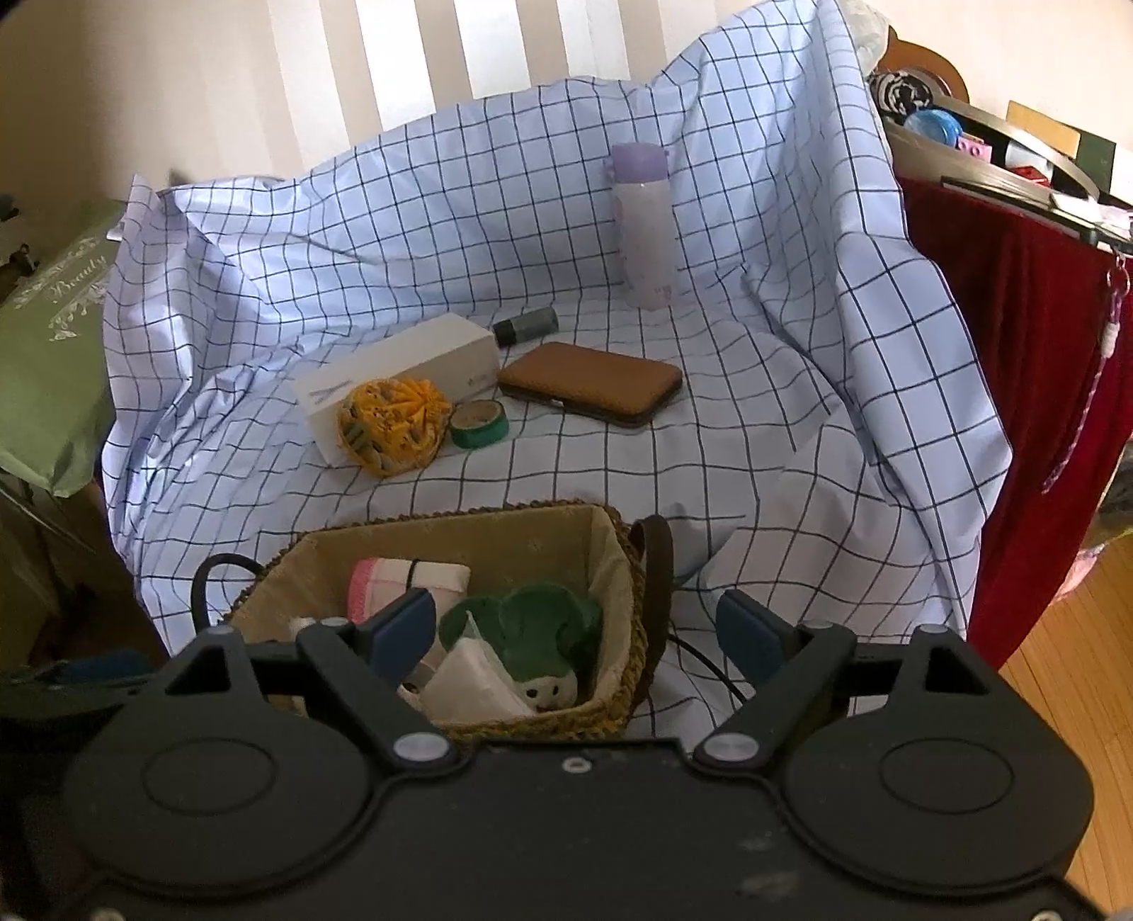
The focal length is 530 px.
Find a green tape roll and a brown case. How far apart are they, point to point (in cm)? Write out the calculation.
Green tape roll: at (480, 423), depth ≈ 40.7 cm
Brown case: at (591, 382), depth ≈ 42.0 cm
Difference across the image ≈ 9.3 cm
Depth difference = 42.0 - 40.7 = 1.3 cm
Straight-line distance = √(difference across the image² + depth difference²) = √(9.3² + 1.3²) = 9.4 cm
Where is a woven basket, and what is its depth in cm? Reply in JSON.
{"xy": [627, 567], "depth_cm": 26.6}
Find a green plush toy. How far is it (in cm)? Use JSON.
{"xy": [527, 624], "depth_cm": 26.6}
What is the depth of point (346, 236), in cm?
57.2
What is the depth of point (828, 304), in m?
0.411
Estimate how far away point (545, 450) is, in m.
0.378
